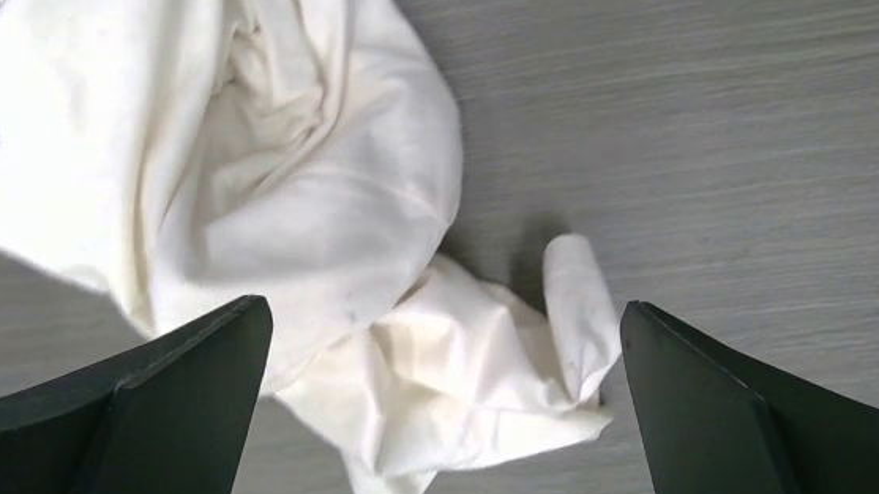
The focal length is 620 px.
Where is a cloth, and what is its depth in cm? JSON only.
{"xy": [223, 116], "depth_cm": 30.2}
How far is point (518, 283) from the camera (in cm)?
34.3
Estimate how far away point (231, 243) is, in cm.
26.1
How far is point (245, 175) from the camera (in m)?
0.293
